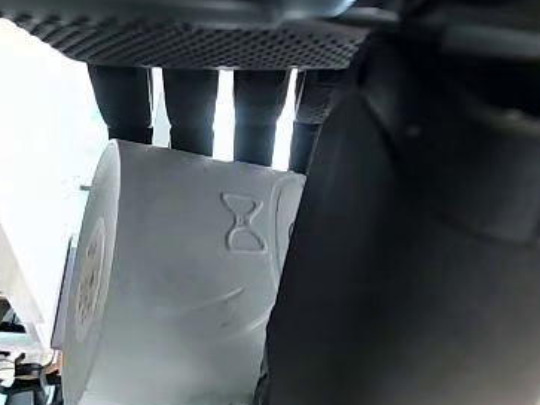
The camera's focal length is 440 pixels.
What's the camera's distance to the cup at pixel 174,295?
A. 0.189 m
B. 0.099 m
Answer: B
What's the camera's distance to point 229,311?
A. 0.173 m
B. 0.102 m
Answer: B
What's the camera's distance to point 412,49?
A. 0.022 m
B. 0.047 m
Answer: B
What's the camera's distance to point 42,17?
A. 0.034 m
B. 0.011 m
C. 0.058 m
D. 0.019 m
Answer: C
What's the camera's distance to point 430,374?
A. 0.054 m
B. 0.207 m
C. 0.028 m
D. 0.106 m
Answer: A
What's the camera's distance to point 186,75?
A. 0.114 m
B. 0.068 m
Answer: A
